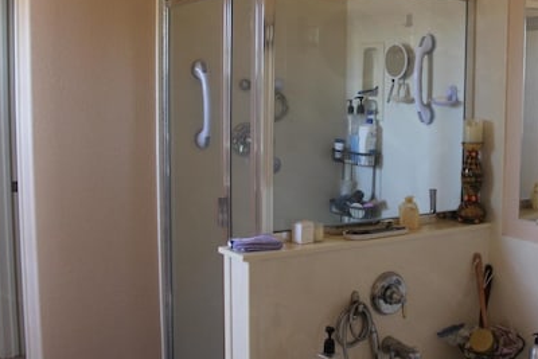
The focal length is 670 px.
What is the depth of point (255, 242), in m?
2.123
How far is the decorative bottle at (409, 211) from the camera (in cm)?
254.9
